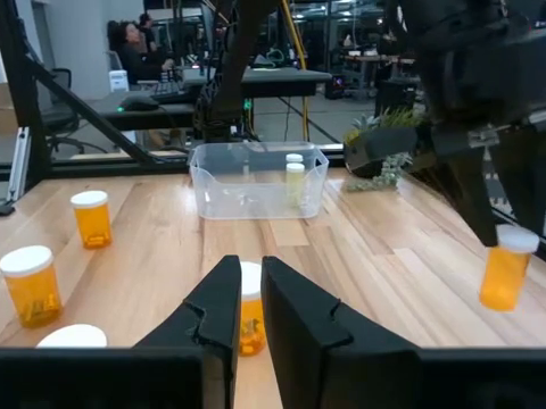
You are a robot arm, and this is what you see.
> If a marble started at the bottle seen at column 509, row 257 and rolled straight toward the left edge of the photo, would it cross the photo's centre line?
Yes.
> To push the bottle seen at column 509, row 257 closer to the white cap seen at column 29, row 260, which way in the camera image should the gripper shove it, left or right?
Left.
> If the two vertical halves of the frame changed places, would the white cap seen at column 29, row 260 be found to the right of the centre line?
Yes.
